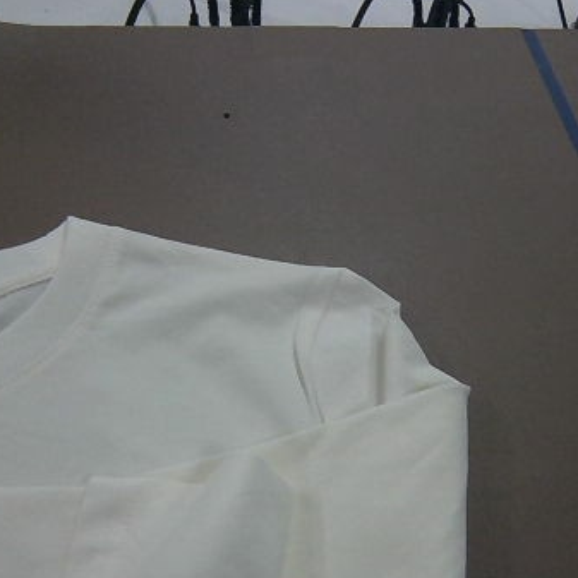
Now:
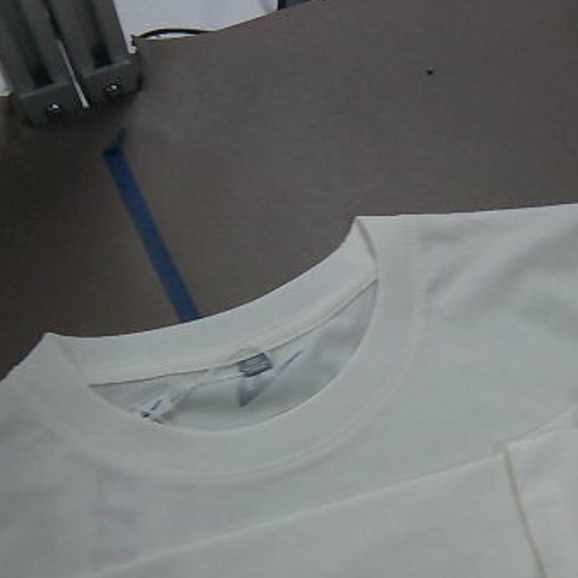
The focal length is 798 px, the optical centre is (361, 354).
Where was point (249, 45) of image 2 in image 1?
[54, 45]
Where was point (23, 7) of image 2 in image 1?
out of view
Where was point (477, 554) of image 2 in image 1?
out of view
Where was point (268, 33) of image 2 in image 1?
[79, 40]
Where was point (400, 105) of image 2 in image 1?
[172, 133]
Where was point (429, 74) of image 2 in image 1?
[220, 116]
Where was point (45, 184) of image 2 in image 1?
out of view
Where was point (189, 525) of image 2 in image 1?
out of view
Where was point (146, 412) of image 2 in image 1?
out of view
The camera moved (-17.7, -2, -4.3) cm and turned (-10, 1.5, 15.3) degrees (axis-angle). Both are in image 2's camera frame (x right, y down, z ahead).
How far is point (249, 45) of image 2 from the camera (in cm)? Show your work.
Same point in image 1: (54, 45)
Lens distortion: small
Without the rotation = (54, 45) rotated by (10, -1.5, -15.3) degrees = (-93, -24)
Disparity in x = -93 - 249 = -342 px
Pixels from centre = -93 - 361 = -454 px
Depth = (focal length · move right - pixels from centre · move ahead) / disparity = (798 · (-17.7) - (-454) · (-4.3)) / (-342) = (-14124.6 - 1952.2) / (-342) = -16076.8 / (-342) = 47.0 cm
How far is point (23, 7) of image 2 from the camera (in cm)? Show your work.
Same point in image 1: out of view, so can't triangulate
Depth ≈ 36.9 cm
